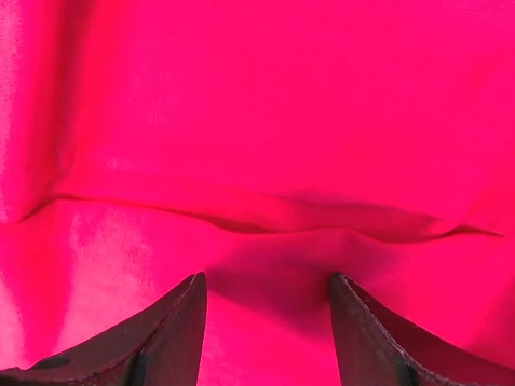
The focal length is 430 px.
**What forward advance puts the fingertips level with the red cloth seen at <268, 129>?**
0.021 meters.

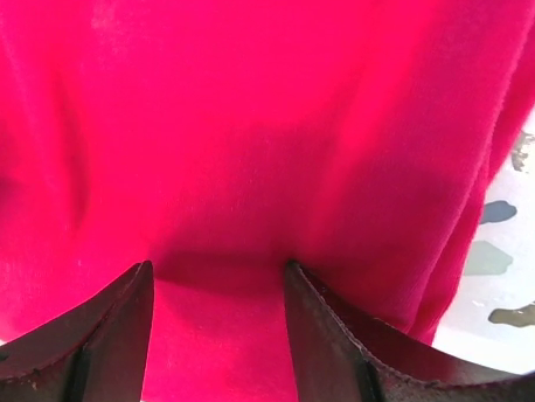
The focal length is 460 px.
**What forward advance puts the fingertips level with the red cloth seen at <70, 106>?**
0.034 meters.

